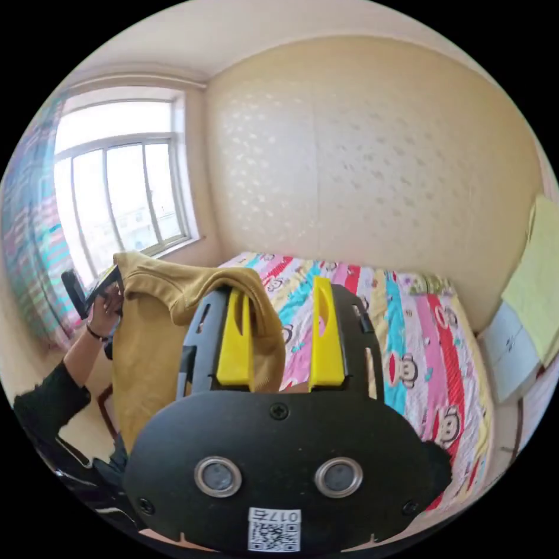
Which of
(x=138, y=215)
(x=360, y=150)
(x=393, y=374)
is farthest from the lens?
(x=138, y=215)

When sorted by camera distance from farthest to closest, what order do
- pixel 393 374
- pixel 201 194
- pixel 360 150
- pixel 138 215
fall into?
pixel 201 194 → pixel 138 215 → pixel 360 150 → pixel 393 374

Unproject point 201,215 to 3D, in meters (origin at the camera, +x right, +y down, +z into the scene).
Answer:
(-1.131, -0.922, 2.127)

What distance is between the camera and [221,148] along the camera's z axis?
1.738 meters

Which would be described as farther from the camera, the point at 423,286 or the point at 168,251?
the point at 168,251

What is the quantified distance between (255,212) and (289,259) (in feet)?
2.459

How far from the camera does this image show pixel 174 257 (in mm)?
1870

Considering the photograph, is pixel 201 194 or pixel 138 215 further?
pixel 201 194

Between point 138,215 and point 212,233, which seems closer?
point 138,215

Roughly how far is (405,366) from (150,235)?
282.1 cm

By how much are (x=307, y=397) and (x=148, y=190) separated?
2.536 m

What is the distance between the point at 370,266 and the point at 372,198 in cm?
71.7

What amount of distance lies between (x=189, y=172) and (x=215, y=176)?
1.270ft

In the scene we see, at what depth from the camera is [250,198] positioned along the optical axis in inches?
76.43

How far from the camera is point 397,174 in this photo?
3.591 feet

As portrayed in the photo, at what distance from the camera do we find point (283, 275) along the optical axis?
5.507ft

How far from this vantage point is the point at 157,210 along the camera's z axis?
1.756 m

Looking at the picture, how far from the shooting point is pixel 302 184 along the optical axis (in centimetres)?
157.7

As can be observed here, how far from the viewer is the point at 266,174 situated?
5.551 ft

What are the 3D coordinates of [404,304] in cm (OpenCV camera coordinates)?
(101.6, 19.5, 110.4)

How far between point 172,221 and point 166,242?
0.327 m

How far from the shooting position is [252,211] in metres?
2.023

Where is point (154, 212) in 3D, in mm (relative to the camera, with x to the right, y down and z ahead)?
(-1643, -889, 1692)
